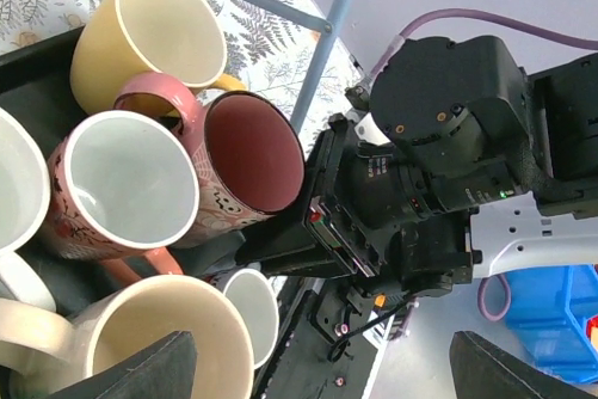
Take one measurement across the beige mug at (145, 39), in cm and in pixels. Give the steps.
Actual size ≈ 9.8 cm
Endpoints: (76, 51), (220, 27)
Apparent size = √((220 - 76)² + (51 - 27)²) = 146 px
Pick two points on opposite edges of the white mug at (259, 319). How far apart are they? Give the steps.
Actual size ≈ 6.4 cm
Endpoints: (233, 270), (274, 347)
Apparent size = √((274 - 233)² + (347 - 270)²) = 87 px
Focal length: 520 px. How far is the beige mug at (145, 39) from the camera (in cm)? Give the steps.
Depth = focal length × actual size / apparent size = 520 × 9.8 / 146 = 34.9 cm
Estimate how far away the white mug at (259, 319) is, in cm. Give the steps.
Depth = focal length × actual size / apparent size = 520 × 6.4 / 87 = 38.3 cm
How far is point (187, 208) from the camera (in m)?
0.32
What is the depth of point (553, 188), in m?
0.29
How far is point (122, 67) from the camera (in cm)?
32.2
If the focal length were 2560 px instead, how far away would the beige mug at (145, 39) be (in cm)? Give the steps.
Depth = focal length × actual size / apparent size = 2560 × 9.8 / 146 = 171.8 cm
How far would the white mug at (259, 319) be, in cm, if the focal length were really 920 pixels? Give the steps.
Depth = focal length × actual size / apparent size = 920 × 6.4 / 87 = 67.7 cm
